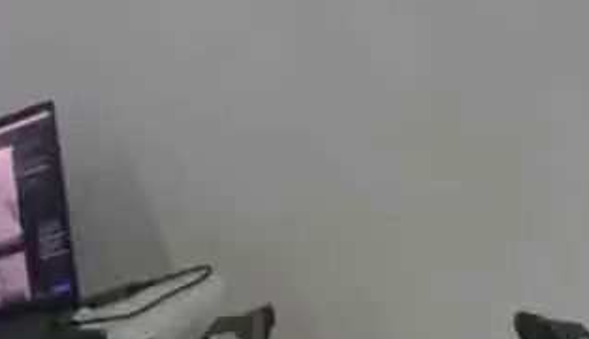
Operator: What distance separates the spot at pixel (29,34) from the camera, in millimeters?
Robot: Approx. 886 millimeters
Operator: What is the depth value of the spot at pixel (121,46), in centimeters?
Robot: Approx. 84.0 centimeters
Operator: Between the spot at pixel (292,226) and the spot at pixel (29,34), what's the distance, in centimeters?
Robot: Approx. 44.7 centimeters
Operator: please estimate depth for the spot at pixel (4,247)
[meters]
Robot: Approx. 0.783 meters
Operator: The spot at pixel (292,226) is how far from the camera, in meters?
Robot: Approx. 0.804 meters
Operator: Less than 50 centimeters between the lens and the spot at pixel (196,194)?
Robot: Nope
